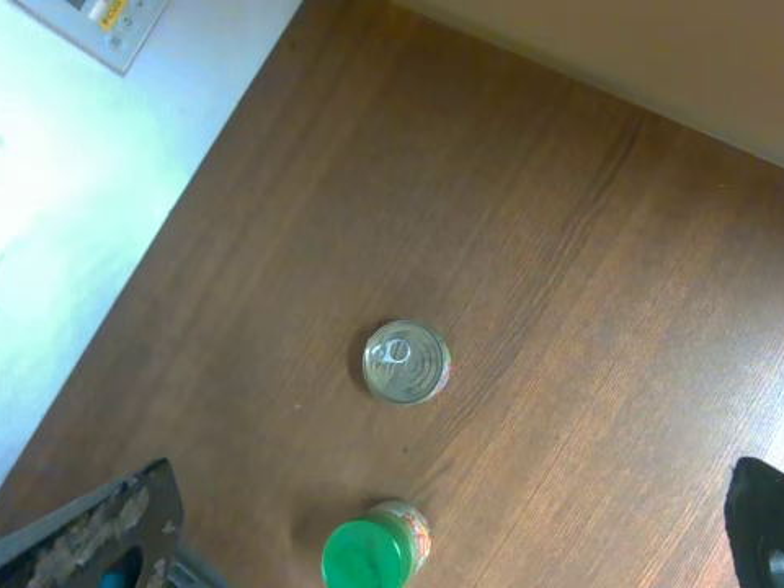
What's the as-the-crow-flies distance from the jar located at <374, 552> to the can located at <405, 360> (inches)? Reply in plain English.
The direct distance between the jar located at <374, 552> and the can located at <405, 360> works out to 6.2 in.
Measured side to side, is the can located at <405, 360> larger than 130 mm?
No
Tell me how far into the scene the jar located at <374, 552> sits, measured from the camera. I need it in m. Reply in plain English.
The z-distance from the camera to the jar located at <374, 552> is 0.399 m.
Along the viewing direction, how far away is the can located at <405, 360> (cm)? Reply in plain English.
The distance between the lens and the can located at <405, 360> is 47.5 cm.
